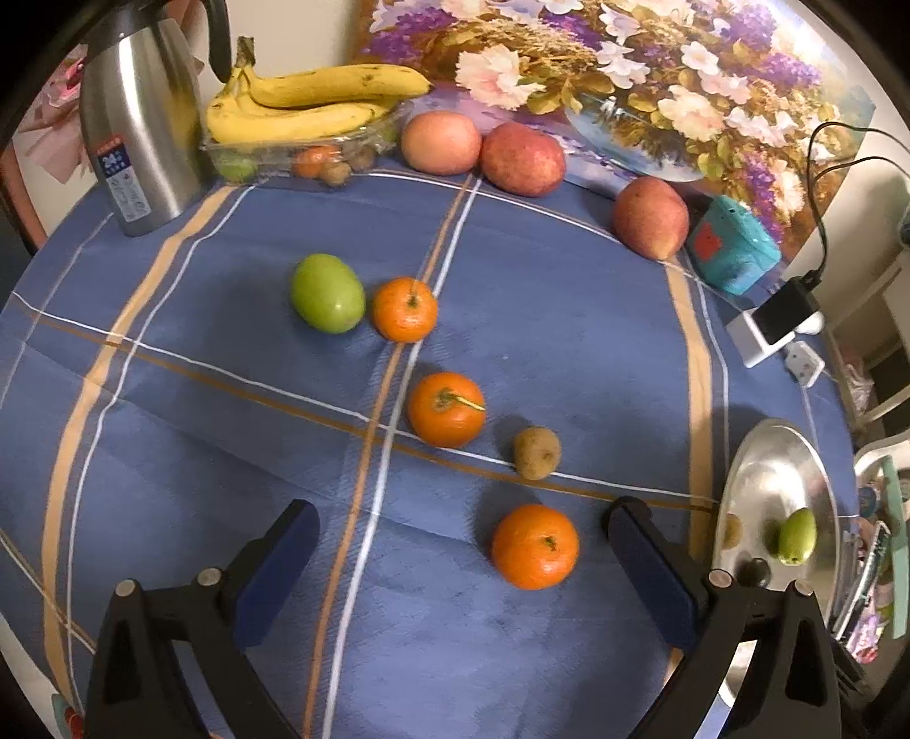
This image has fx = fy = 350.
### Which direction should the tangerine at (x=535, y=547) be nudged, left or right, to bring it sideways toward the green fruit at (x=327, y=293) in the picture?
Left.

### If you edit the photo so the green fruit at (x=327, y=293) and the small brown fruit at (x=536, y=453) trade places, would the small brown fruit at (x=536, y=453) then be on the right or left of the green fruit at (x=327, y=293)?
Left.

